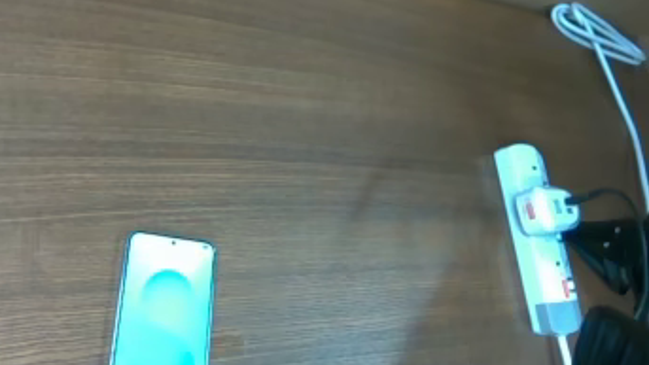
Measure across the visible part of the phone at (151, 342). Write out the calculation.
Actual size: about 6.9 cm
Edges: (114, 338), (208, 350)
Apparent size = sqrt((208 - 114)^2 + (350 - 338)^2) = 95 px
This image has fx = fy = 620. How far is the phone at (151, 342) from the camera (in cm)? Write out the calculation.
Distance from the camera = focal length * actual size / apparent size = 620 * 6.9 / 95 = 45.0 cm
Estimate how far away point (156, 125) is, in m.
0.499
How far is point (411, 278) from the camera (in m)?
0.576
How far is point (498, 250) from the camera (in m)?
0.646
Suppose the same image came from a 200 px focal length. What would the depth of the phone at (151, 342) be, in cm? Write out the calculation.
Distance from the camera = focal length * actual size / apparent size = 200 * 6.9 / 95 = 14.5 cm
